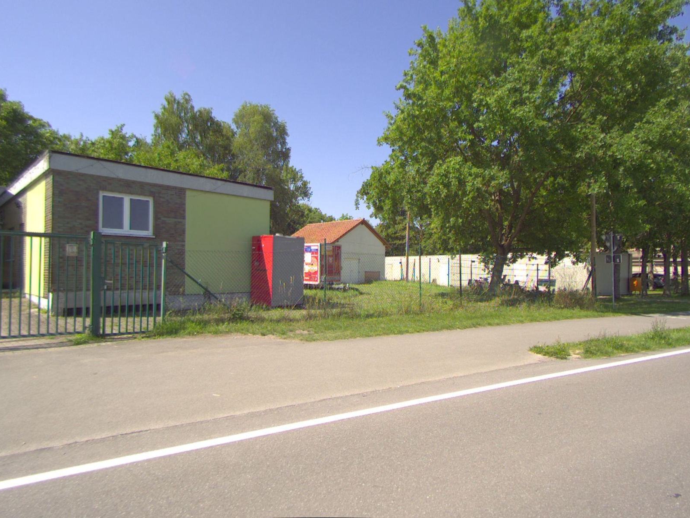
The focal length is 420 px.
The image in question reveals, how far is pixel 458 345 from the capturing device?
25.5 ft

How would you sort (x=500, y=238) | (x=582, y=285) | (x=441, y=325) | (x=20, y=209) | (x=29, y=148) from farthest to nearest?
(x=29, y=148) → (x=500, y=238) → (x=582, y=285) → (x=20, y=209) → (x=441, y=325)

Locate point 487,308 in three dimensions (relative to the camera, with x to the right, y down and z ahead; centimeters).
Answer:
(423, 141, 1285)

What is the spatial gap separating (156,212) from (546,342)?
1038 centimetres

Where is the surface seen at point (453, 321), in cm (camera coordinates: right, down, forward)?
(261, 146, 1041)

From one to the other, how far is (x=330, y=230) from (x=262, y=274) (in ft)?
69.7

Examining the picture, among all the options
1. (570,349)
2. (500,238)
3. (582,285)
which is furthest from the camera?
(500,238)

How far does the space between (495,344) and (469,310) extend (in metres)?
4.70

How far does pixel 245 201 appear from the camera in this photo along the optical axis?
14.2 metres

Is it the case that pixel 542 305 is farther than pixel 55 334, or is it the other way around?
pixel 542 305

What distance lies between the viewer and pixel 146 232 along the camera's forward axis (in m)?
11.8

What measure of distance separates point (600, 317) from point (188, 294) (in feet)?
39.6

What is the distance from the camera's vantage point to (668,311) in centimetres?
1446

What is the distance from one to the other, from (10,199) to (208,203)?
24.9 feet

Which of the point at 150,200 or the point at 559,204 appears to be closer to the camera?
the point at 150,200

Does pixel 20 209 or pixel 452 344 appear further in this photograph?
pixel 20 209

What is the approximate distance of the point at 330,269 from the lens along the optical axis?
2118cm

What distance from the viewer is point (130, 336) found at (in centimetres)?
785

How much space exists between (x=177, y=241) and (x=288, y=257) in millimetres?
3442

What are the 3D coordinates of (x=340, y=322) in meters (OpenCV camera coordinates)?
(-0.12, 1.44, 10.09)

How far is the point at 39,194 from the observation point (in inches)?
424

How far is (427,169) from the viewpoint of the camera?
1721cm

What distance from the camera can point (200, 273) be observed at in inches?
512
